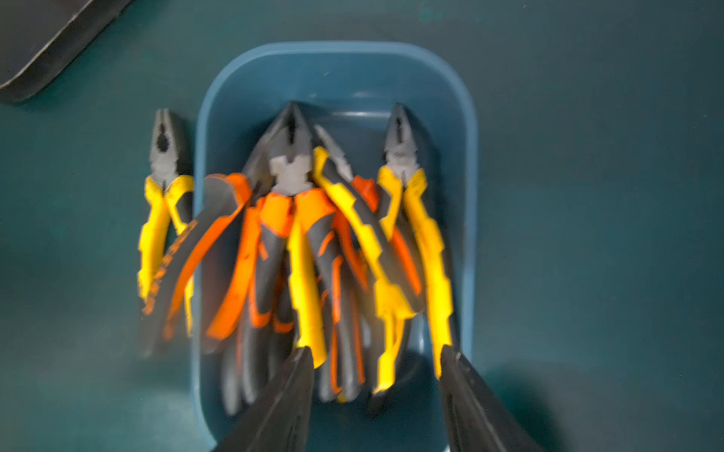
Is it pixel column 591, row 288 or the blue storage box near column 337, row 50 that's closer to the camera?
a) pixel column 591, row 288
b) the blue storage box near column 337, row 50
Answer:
b)
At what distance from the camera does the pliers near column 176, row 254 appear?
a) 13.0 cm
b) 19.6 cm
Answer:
a)
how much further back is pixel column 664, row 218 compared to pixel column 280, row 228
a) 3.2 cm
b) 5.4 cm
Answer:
b)
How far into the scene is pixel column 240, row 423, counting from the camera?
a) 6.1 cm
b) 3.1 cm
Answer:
a)
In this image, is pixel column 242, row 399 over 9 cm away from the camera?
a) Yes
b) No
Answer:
a)
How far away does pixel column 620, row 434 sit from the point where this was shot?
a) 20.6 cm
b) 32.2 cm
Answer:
a)
